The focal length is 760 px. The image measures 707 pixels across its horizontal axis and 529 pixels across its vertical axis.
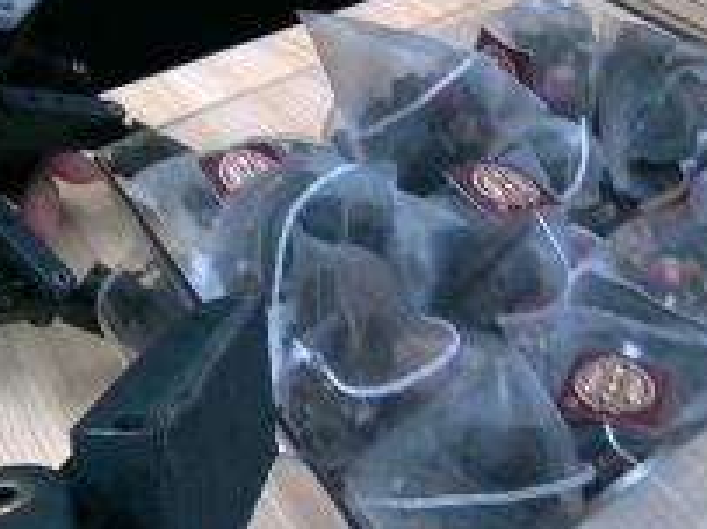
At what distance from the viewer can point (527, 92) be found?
0.597 ft

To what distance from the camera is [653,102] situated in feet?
0.610

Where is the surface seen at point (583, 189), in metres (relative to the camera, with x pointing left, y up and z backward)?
(-0.056, 0.018, -0.181)

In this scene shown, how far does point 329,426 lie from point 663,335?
0.225ft

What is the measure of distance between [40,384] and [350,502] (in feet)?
0.579

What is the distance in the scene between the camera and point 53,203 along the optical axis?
31.5 cm

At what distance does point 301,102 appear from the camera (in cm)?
21.0

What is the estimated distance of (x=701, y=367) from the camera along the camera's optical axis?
13.8 centimetres

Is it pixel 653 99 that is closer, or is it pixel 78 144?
pixel 653 99

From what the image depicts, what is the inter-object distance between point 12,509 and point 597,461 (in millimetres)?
96

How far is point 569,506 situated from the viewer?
122 mm

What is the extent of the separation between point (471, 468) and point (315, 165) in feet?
0.279

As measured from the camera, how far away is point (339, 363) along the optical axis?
14.1 cm

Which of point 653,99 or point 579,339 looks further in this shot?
point 653,99

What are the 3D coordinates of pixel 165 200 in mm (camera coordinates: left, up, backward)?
(45, 15, -191)

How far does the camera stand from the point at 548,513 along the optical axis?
0.397 ft

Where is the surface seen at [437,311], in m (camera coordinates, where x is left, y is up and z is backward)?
(-0.019, -0.011, -0.167)

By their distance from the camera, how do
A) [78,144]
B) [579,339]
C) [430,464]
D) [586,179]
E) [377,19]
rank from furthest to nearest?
[377,19], [78,144], [586,179], [579,339], [430,464]

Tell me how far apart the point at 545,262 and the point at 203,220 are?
0.080 meters

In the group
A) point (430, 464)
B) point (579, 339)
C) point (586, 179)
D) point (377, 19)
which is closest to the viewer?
point (430, 464)

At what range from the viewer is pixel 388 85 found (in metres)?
0.186

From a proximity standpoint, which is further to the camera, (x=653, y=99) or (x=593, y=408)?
(x=653, y=99)

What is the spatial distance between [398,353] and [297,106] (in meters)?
0.094
